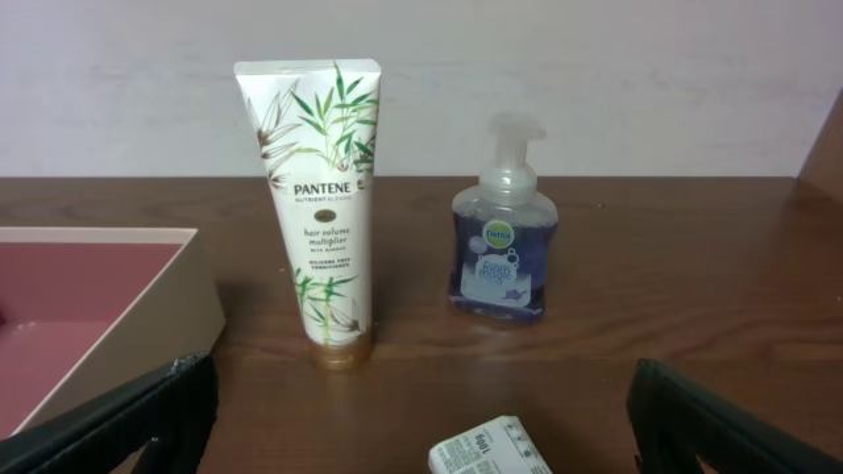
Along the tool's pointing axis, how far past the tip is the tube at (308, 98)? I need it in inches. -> 6.5 in
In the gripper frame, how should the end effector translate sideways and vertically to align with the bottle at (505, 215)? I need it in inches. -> 2.5 in to the right; 1.8 in down
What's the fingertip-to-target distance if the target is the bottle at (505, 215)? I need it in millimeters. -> 231 mm
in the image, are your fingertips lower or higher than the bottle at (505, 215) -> lower
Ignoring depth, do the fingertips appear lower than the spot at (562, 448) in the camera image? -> no
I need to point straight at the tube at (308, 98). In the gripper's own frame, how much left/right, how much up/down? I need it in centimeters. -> 5.9 cm to the left; 4.3 cm up
